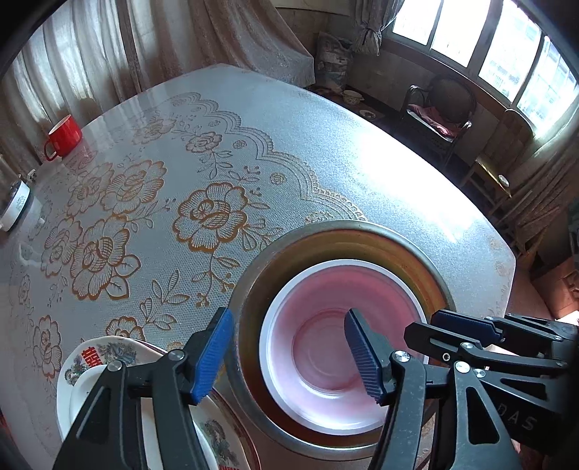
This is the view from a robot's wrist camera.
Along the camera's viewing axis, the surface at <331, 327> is 170 mm out.
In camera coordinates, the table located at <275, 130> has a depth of 309 mm.
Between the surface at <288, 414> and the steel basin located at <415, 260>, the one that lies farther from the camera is the steel basin located at <415, 260>.
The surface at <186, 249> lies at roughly 209 mm from the camera.
